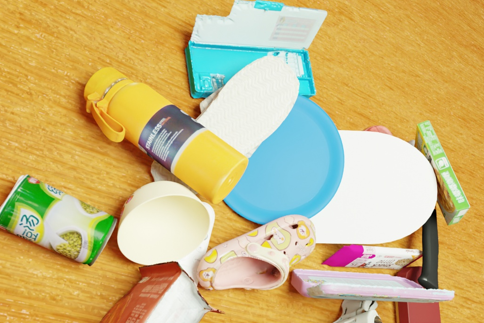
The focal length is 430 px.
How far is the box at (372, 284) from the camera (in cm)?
65.6
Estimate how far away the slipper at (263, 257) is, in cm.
62.4
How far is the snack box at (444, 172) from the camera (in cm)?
78.6
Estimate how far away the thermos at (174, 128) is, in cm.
56.9
